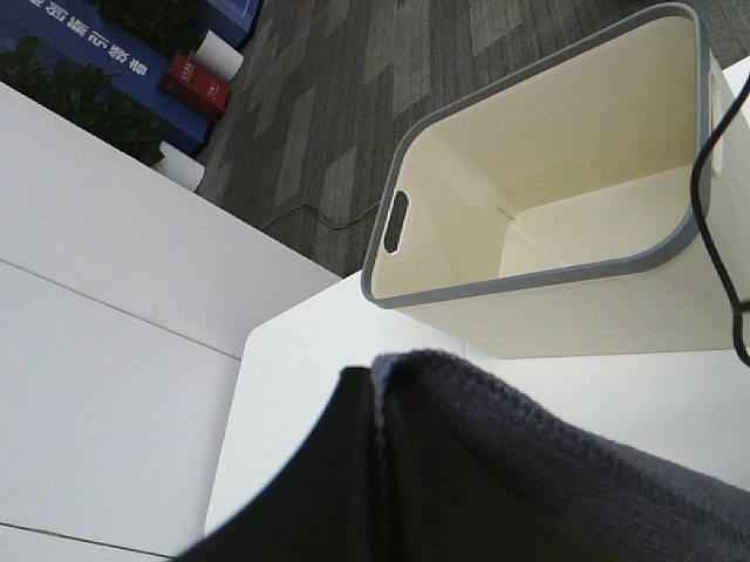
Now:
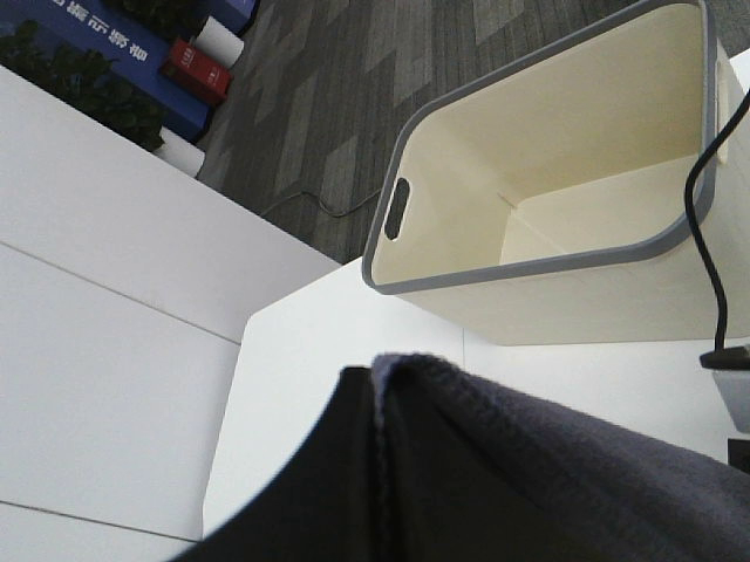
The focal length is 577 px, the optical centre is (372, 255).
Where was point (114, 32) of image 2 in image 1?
[114, 47]
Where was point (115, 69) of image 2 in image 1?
[115, 84]
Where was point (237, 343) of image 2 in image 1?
[237, 359]
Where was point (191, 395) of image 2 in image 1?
[191, 410]
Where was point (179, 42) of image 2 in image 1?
[179, 57]
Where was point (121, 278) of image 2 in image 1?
[120, 293]
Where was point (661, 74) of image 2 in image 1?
[657, 85]
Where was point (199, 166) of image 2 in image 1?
[199, 180]
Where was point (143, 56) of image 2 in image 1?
[143, 71]
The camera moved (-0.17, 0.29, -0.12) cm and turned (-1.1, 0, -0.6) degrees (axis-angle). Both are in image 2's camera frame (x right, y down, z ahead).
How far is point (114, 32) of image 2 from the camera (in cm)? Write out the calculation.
In image 1: (114, 47)
Lens distortion: small
With the camera's turn undone = (114, 47) rotated by (1.1, 0, 0.6) degrees = (114, 32)
Shift in x = 114 - 114 = 0 px, too small to triangulate
Depth ~ 511.6 cm
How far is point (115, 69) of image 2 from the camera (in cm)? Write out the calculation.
In image 1: (115, 84)
Lens distortion: small
With the camera's turn undone = (115, 84) rotated by (1.1, 0, 0.6) degrees = (115, 69)
Shift in x = 115 - 115 = 0 px, too small to triangulate
Depth ~ 497.4 cm
